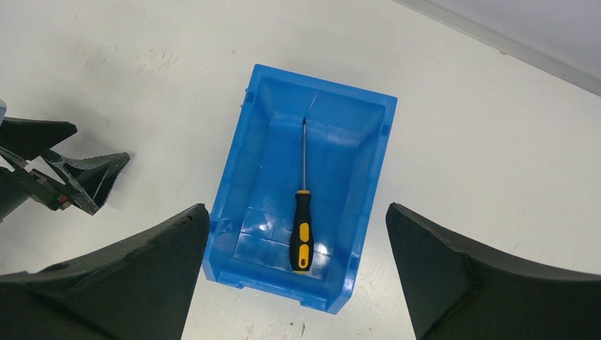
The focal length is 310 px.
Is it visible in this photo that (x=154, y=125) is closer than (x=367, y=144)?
No

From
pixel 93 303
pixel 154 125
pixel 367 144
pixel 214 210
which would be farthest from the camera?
pixel 154 125

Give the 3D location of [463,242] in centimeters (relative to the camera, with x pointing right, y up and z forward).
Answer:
(5.1, -2.2, 9.5)

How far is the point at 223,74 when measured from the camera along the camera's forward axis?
42.9 centimetres

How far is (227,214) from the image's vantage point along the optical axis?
0.324m

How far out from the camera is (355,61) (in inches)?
16.91

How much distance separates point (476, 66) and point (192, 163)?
41.8 cm

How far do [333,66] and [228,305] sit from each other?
351 millimetres

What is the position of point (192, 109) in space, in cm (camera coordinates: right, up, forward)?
(-15.1, 8.8, 42.5)

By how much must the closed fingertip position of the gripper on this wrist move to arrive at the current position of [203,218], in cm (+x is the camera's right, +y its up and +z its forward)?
(-4.4, -0.3, -0.7)

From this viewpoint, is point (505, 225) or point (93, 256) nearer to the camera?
point (93, 256)

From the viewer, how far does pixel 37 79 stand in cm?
43.2

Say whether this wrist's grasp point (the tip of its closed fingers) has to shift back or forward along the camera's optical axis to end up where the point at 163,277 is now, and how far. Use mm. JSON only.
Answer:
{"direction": "back", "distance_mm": 49}

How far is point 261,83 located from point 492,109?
32.3 cm

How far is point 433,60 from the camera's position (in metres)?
0.428

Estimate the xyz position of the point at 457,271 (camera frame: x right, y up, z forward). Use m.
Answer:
(0.043, -0.027, 0.084)

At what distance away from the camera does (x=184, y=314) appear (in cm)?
11.8

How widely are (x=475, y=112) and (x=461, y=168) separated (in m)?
0.082

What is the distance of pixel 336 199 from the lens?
407 mm

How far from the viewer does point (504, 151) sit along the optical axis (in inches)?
16.28

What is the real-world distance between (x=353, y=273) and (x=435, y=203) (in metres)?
0.183

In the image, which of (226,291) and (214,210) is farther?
(226,291)

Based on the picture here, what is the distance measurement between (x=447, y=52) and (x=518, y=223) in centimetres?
25.2

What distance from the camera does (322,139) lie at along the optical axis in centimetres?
41.6

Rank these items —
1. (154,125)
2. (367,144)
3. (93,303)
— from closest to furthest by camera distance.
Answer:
1. (93,303)
2. (367,144)
3. (154,125)

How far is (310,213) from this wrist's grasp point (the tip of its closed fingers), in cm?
25.9

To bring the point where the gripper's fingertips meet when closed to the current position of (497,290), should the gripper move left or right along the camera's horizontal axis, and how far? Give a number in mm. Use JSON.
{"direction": "right", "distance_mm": 45}
